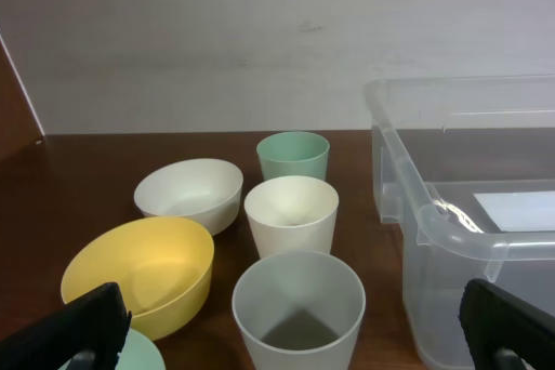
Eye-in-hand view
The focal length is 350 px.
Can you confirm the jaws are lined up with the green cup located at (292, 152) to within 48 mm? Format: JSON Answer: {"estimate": false}
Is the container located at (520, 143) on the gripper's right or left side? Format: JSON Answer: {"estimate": "right"}
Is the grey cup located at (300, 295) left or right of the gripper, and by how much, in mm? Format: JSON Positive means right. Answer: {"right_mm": 2}
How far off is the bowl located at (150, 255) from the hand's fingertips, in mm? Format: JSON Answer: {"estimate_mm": 289}
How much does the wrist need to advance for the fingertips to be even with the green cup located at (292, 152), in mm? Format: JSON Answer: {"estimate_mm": 310}
